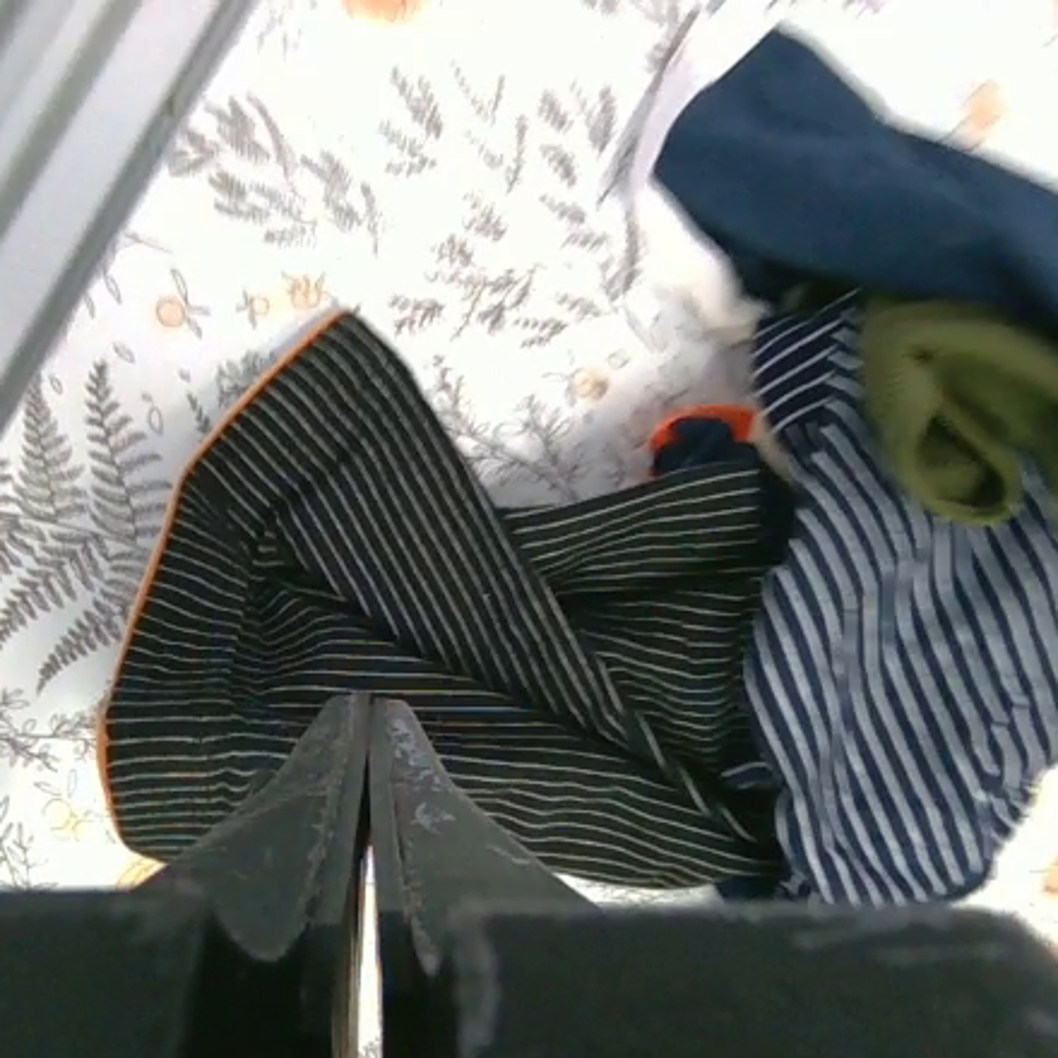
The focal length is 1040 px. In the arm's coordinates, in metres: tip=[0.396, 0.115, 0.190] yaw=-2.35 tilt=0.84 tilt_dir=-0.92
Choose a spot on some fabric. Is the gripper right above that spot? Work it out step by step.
Fabric: pixel (874, 210)
Going straight down, the gripper lands at: (288, 628)
Offset right in the picture ≈ 0.151 m
Offset up in the picture ≈ 0.114 m
Picture right, in the arm's axes = (cos(yaw), sin(yaw)) = (cos(-2.35), sin(-2.35)) = (-0.703, -0.711)
Picture up, in the arm's axes = (-sin(yaw), cos(yaw)) = (0.711, -0.703)
Move = offset right · picture right + offset up · picture up = 0.151 · (-0.703, -0.711) + 0.114 · (0.711, -0.703) = (-0.025, -0.188) m
Target = tip + move = (0.396, 0.115) + (-0.025, -0.188) = (0.371, -0.073) m
Distance to move = √((-0.025)² + (-0.188)²) = 0.190 m
Lined up (within 0.02 m)? 0.190 ≥ 0.02, so no
